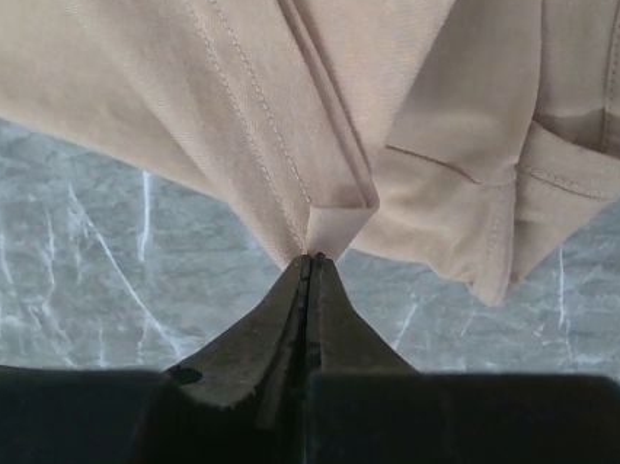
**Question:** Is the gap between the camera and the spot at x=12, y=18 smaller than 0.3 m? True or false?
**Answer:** True

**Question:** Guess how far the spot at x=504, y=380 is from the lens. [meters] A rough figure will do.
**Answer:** 0.03 m

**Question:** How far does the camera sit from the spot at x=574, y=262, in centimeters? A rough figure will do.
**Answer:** 21 cm

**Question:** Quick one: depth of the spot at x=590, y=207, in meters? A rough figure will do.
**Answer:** 0.18 m

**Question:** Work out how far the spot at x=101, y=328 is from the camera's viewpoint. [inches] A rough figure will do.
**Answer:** 13 in

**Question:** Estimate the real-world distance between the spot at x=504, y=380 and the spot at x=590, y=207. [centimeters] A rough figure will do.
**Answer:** 16 cm

